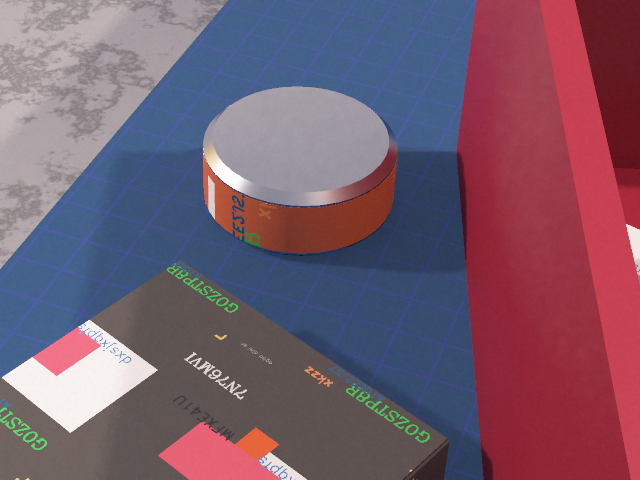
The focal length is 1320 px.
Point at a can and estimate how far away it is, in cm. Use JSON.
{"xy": [299, 170], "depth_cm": 55.5}
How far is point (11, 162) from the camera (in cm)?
168.3
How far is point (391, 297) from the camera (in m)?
0.550
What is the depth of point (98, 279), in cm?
55.1
